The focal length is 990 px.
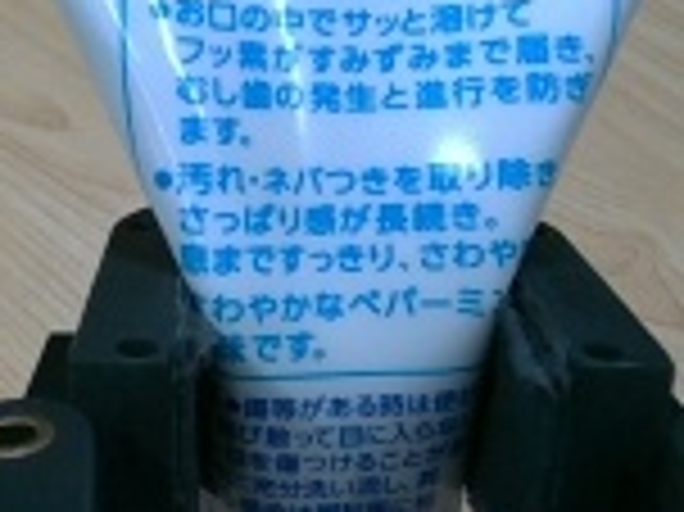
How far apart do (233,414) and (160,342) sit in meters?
0.014

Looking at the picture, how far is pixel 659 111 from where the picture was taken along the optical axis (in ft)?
0.951

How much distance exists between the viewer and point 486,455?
0.090 metres

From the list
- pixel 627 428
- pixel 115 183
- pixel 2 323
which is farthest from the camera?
pixel 115 183

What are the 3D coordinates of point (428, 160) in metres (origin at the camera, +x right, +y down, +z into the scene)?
(0.007, -0.008, 0.082)

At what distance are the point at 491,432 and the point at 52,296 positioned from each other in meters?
0.179

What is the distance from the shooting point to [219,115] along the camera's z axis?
8.0 centimetres

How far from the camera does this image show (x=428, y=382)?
86 millimetres

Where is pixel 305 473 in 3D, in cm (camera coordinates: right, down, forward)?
(-0.3, 1.9, 8.6)

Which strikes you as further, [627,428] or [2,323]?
[2,323]

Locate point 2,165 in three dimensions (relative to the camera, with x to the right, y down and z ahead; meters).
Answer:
(-0.096, -0.026, 0.269)

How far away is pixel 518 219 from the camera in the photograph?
0.085m

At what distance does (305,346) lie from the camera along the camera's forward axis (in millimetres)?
84

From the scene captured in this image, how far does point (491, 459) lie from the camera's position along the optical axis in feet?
0.292

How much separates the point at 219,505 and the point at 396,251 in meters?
0.028

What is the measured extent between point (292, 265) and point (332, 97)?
0.047 ft

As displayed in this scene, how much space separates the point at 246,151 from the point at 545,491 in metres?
0.036

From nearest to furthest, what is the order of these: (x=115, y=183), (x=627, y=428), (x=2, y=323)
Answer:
(x=627, y=428)
(x=2, y=323)
(x=115, y=183)

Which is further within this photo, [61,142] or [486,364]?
[61,142]

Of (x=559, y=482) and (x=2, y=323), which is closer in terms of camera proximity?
(x=559, y=482)

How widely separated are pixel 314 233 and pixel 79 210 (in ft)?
0.629

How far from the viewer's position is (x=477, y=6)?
78mm

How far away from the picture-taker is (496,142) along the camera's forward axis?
83 millimetres
